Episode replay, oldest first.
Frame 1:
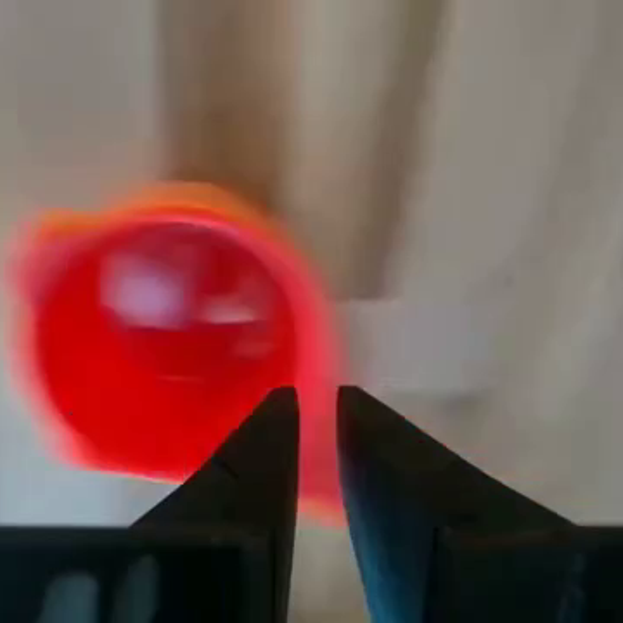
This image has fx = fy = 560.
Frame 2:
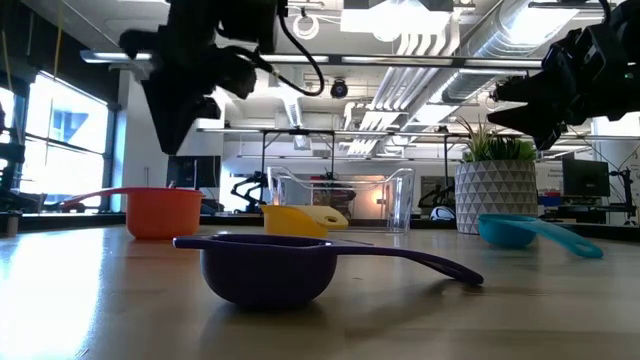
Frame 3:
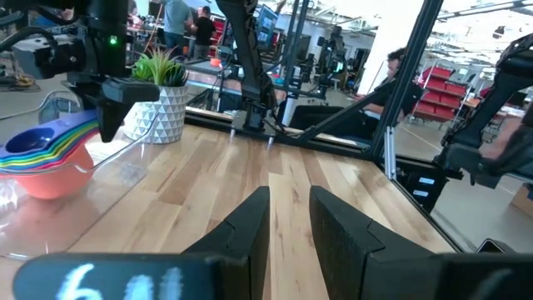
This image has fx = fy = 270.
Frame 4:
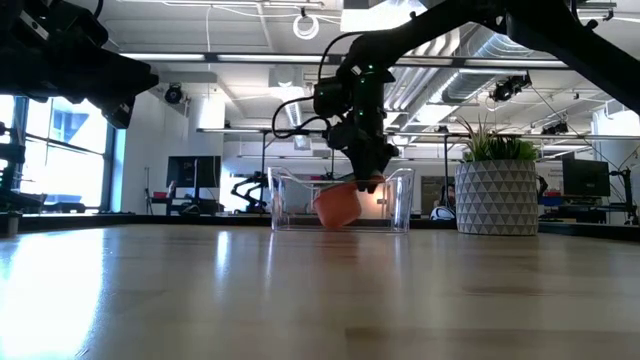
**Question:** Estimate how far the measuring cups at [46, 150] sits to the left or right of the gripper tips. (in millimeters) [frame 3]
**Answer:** 266 mm to the left

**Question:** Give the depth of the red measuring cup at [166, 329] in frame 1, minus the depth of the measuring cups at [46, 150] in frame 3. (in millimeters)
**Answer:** -121 mm

